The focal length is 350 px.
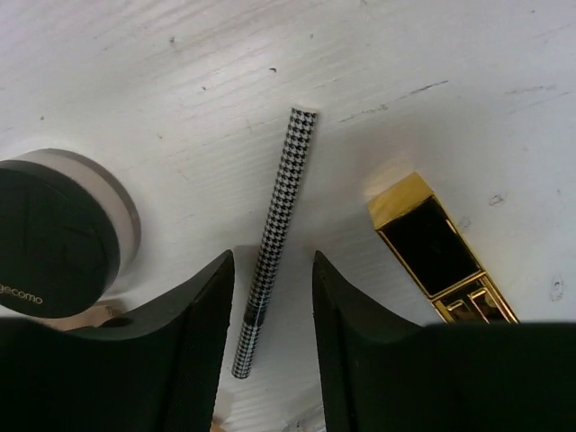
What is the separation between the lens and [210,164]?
13.5cm

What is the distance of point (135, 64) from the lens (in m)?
0.122

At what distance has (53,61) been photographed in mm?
123

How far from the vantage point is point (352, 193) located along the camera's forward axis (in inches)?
5.35

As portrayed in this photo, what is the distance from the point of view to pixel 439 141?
0.412 ft

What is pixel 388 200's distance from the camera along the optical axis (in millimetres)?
128

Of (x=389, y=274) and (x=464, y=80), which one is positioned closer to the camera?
(x=464, y=80)

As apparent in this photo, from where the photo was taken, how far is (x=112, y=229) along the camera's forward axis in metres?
0.127

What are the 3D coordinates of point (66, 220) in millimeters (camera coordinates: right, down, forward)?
(-76, 0, 119)

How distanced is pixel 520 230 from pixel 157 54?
0.150m

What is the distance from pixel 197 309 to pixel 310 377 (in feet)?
0.368

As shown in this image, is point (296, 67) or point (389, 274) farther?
point (389, 274)

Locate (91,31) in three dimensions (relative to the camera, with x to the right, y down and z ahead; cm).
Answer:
(-6.7, -6.4, 11.8)

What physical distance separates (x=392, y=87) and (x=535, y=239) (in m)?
0.084

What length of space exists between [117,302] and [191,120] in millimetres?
96

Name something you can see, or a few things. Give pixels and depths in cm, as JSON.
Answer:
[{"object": "gold lipstick", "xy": [440, 251], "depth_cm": 12.0}, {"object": "round black compact", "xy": [53, 236], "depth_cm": 12.2}, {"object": "slim houndstooth pencil", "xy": [274, 226], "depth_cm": 14.1}]

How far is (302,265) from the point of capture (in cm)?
15.1
